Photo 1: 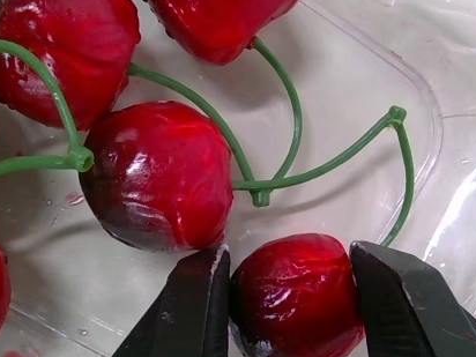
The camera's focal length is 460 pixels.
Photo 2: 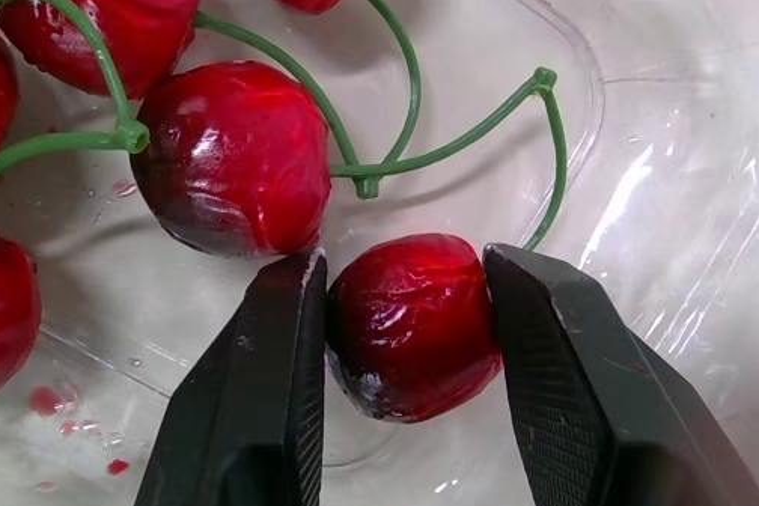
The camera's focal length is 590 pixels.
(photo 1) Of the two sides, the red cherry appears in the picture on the left.
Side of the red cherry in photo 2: left.
